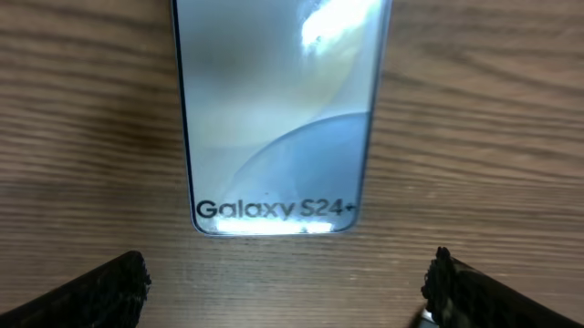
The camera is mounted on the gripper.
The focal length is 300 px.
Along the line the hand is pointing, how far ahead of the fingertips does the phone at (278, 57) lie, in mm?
Approx. 45mm

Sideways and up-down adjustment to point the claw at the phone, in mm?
Left by 4mm, then up by 60mm

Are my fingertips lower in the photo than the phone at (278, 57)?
Yes

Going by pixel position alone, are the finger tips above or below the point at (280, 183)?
Below

